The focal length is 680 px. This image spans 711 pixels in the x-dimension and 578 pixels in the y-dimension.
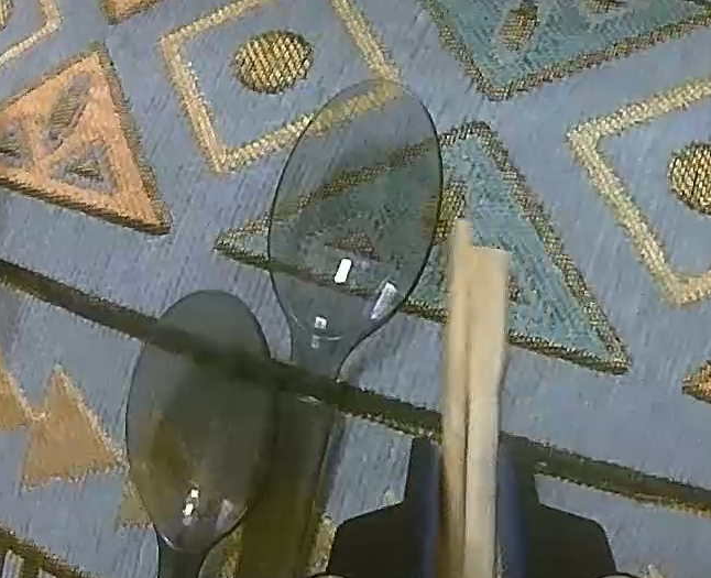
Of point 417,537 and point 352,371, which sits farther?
point 352,371

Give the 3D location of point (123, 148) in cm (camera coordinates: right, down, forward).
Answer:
(-5.8, -3.4, 15.8)

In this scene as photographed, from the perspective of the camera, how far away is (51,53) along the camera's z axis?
16.9 cm

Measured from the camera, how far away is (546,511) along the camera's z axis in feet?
0.309

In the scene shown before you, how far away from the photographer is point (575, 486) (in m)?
0.126

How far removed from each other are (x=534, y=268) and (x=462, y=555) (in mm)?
59

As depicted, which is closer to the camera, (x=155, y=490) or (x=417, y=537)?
(x=417, y=537)

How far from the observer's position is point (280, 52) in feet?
0.508

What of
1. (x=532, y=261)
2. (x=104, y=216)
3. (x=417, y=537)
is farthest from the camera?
(x=104, y=216)

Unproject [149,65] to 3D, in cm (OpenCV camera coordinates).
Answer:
(-5.4, -5.6, 16.2)

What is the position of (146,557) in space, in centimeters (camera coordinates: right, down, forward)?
(-4.9, 5.9, 13.9)

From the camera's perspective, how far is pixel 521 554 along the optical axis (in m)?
0.086

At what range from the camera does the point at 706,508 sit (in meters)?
0.119

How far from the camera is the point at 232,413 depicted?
141mm

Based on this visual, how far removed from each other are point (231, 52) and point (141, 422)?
8.9cm

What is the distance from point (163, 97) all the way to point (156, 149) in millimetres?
14

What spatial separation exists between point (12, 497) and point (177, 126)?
9.9cm

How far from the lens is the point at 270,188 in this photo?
0.149m

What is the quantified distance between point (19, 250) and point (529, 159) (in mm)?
127

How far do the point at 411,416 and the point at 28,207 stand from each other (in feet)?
0.363

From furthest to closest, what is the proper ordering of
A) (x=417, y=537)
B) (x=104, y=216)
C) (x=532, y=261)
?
(x=104, y=216) > (x=532, y=261) > (x=417, y=537)

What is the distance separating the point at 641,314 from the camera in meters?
0.129

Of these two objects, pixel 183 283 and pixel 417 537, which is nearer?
pixel 417 537
